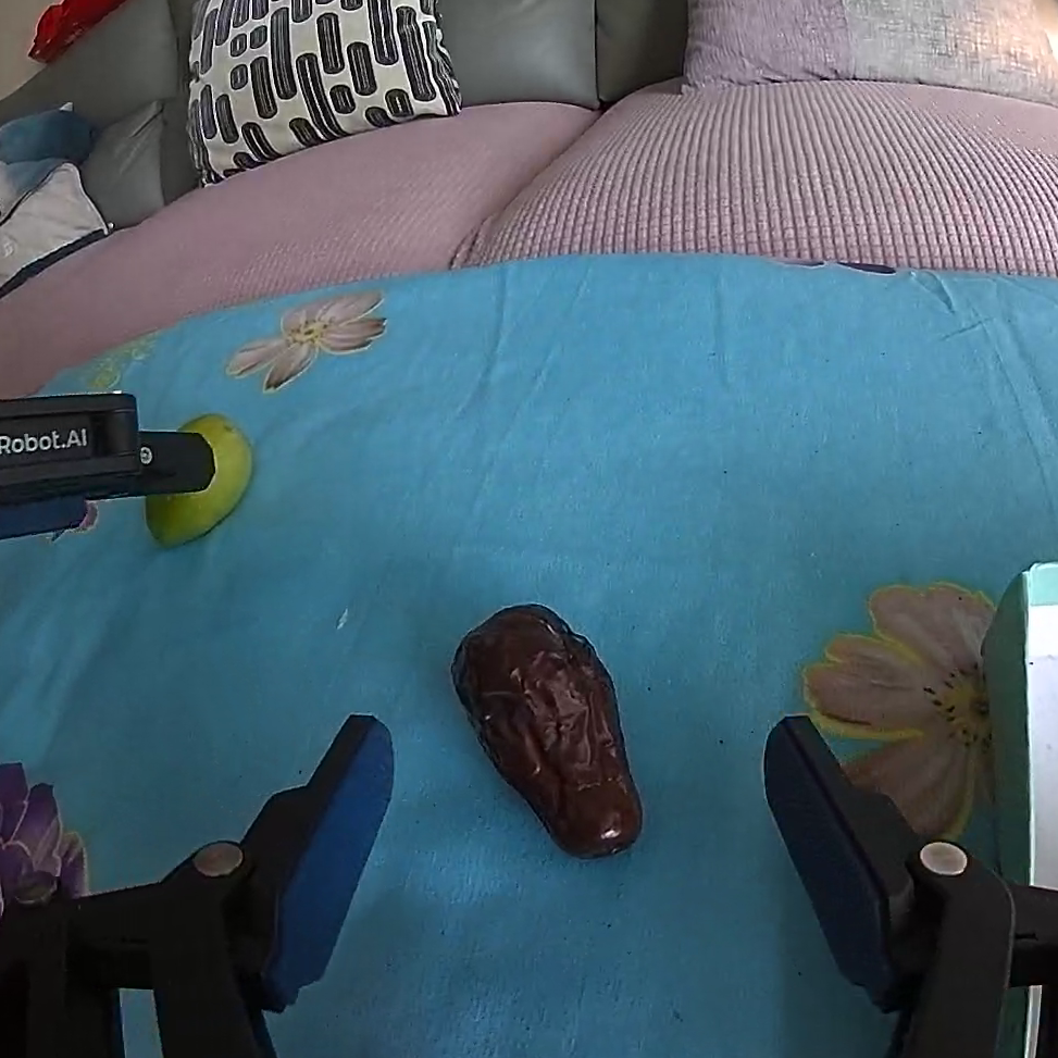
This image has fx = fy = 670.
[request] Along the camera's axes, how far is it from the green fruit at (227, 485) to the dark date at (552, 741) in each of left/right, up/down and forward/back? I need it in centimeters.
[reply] 12.3 right, 6.1 down, 9.6 back
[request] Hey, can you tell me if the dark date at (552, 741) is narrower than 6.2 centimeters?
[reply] yes
